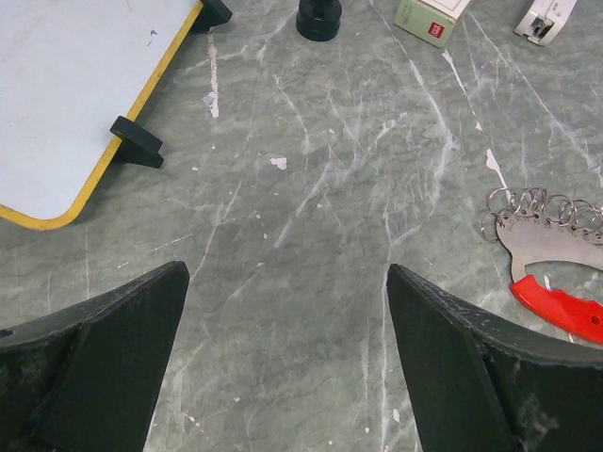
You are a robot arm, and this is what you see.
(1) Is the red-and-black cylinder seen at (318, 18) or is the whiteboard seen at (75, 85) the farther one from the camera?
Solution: The red-and-black cylinder lies farther out.
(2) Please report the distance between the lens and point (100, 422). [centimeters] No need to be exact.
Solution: 9 centimeters, roughly.
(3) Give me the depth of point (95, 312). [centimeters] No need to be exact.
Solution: Estimated at 9 centimeters.
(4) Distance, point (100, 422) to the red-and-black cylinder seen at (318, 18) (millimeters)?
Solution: 339 millimeters
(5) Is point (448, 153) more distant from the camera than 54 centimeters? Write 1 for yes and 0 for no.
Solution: 0
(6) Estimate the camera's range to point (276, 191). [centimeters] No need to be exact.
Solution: 27 centimeters or so.
